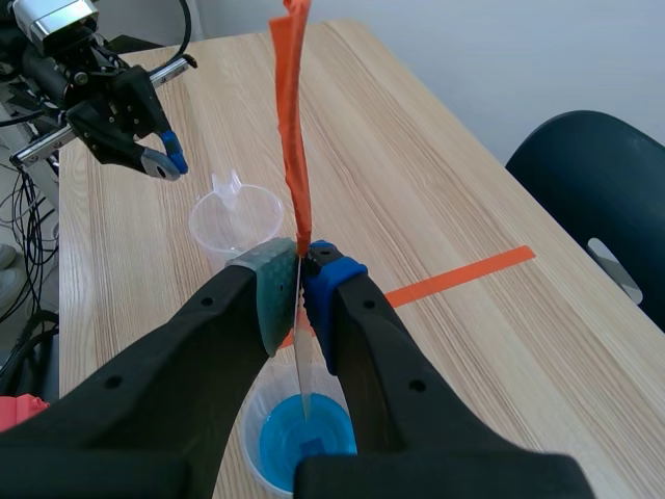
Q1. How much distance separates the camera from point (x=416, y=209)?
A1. 21.3 in

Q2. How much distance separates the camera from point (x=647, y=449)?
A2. 14.4 in

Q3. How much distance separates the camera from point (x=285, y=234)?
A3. 20.0 in

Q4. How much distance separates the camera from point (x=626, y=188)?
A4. 20.0 in

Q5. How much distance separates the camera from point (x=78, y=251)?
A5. 19.3 in

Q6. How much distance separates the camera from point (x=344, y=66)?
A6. 29.8 in

